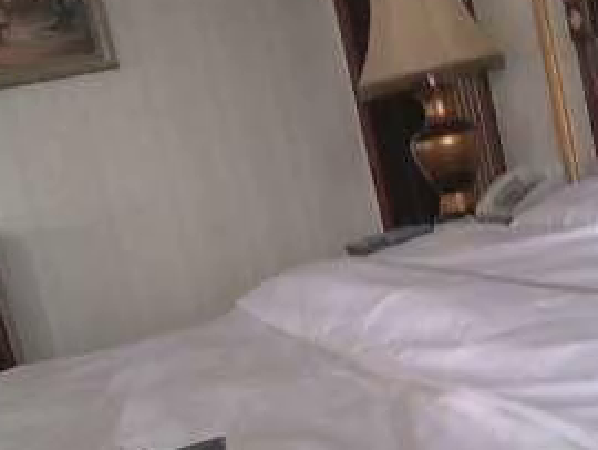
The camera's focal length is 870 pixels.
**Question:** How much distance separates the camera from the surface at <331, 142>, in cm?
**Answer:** It's about 377.2 centimetres away.

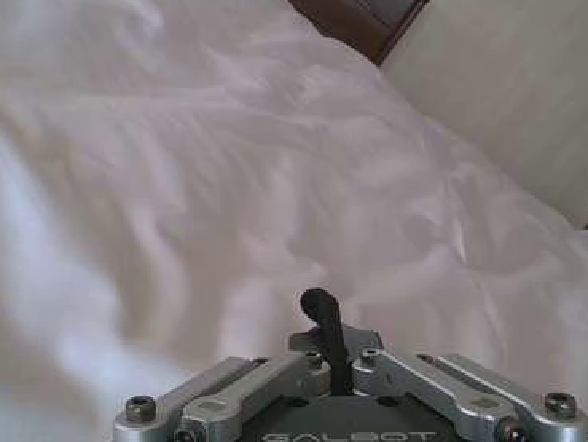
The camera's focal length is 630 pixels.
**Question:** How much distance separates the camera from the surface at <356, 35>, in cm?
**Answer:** It's about 284.1 centimetres away.

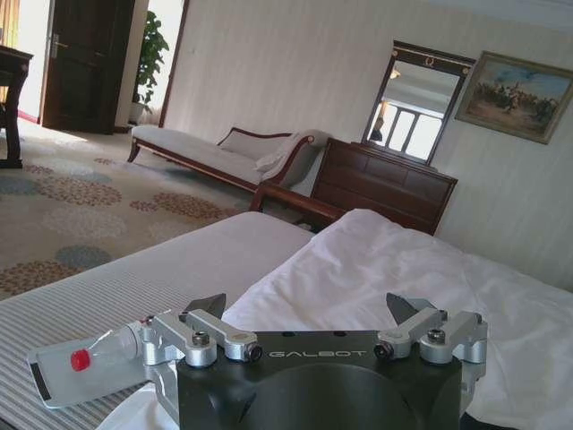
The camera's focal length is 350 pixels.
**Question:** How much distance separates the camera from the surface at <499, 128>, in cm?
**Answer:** It's about 317.3 centimetres away.

